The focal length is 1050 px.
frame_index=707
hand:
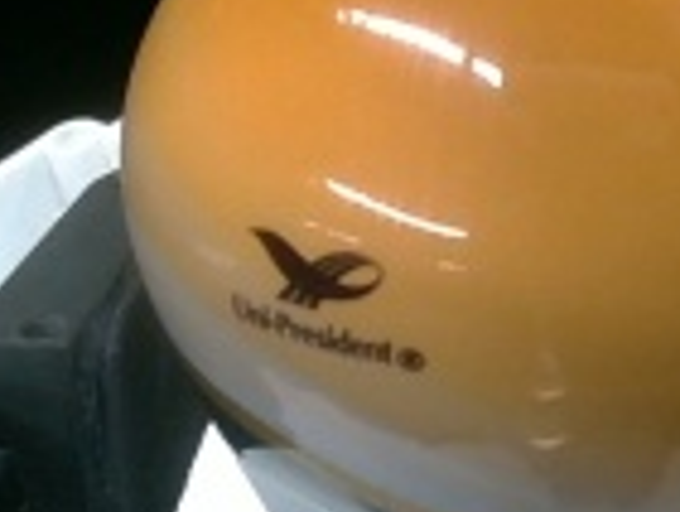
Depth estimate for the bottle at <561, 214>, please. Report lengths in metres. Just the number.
0.058
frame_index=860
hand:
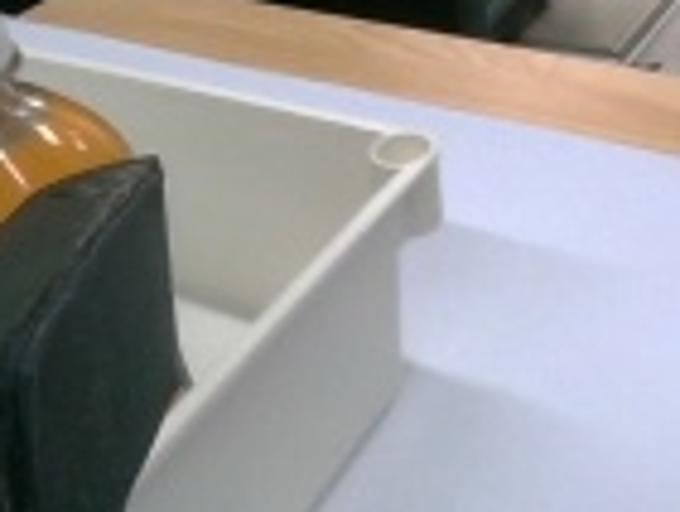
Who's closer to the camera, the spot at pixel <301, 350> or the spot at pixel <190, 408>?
spot at pixel <190, 408>
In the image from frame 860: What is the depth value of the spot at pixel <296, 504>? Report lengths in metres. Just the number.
0.281
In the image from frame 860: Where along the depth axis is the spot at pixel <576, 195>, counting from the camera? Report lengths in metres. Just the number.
0.391
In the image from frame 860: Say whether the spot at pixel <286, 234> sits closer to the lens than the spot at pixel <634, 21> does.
Yes.
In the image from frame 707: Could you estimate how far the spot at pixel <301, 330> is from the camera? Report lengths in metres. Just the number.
0.066
